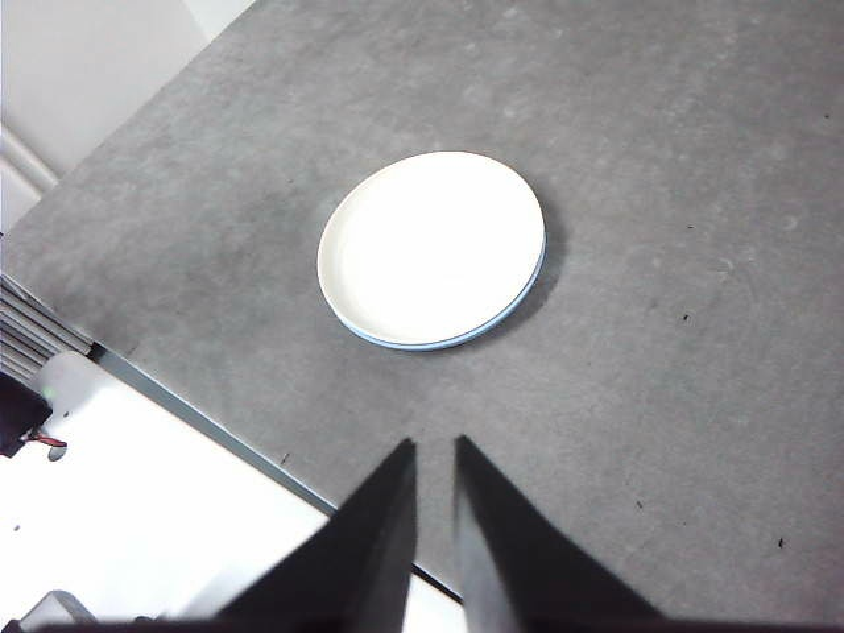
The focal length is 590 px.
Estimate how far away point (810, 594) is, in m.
0.34
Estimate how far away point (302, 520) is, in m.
0.44
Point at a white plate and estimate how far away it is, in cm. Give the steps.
Pixel: (431, 249)
Edge pixels: (328, 302), (536, 199)
Span in the image = sqrt((536 - 328)^2 + (302 - 199)^2) = 232 px
Actual span ≈ 19.9 cm
Distance from the camera = focal length * actual span / span in the image = 590 * 19.9 / 232 = 50.6 cm
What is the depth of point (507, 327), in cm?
48.4
